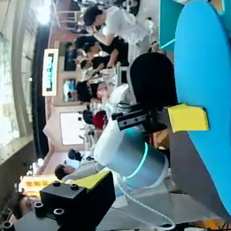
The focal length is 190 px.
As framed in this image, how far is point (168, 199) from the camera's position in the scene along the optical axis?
3.256 ft

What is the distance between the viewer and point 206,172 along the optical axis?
2.062 ft

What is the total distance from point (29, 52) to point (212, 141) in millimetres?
7591

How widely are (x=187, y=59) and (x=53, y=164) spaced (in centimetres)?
720.5

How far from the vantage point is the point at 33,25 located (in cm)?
606.5

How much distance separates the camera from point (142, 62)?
252mm

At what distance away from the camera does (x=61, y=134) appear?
719.7cm

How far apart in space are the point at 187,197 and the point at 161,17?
0.98 metres

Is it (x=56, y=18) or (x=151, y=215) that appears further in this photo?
(x=56, y=18)

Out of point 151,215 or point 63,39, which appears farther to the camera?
point 63,39

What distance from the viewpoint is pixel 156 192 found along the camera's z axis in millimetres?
1015

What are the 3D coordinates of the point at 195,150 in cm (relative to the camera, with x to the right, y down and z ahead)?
(31.7, 14.9, 69.9)

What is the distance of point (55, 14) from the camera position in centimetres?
598.4

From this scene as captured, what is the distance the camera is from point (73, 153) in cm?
321.8

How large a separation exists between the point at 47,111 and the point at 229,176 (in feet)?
24.73

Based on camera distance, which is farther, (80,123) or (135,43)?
(80,123)

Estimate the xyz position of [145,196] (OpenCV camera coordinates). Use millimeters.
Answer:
(146, 462, 996)
